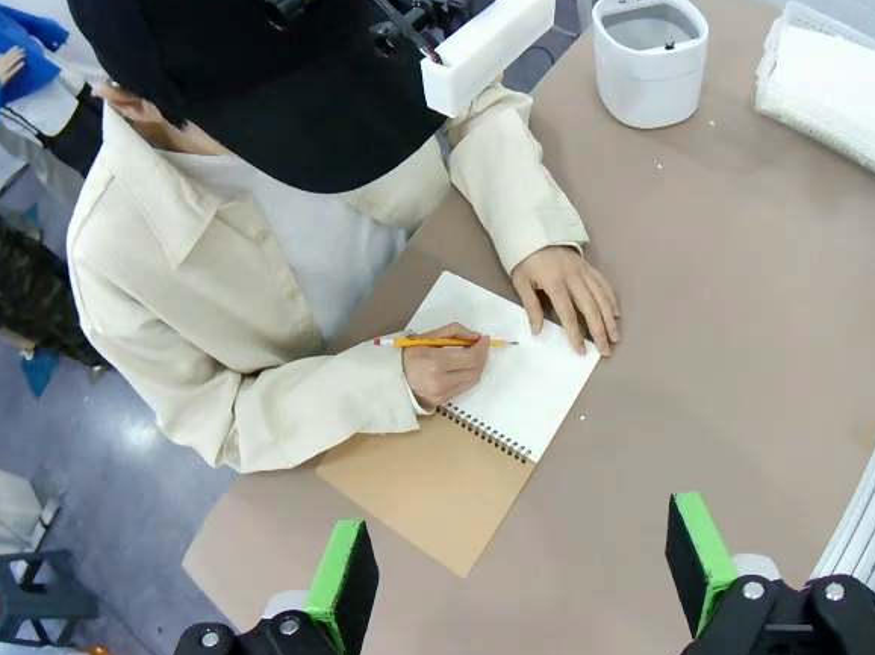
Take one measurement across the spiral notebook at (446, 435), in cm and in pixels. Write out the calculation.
Real size ≈ 27.6 cm
Endpoints: (390, 526), (524, 312)
Size in the image = √((524 − 390)² + (526 − 312)²) = 252 px
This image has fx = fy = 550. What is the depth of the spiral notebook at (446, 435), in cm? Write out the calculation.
Distance = focal length × real size / size in the image = 550 × 27.6 / 252 = 60.2 cm
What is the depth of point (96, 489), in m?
1.65
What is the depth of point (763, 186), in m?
0.59
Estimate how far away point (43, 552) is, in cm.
153.6
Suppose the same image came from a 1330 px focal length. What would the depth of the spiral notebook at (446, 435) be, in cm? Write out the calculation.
Distance = focal length × real size / size in the image = 1330 × 27.6 / 252 = 145.7 cm
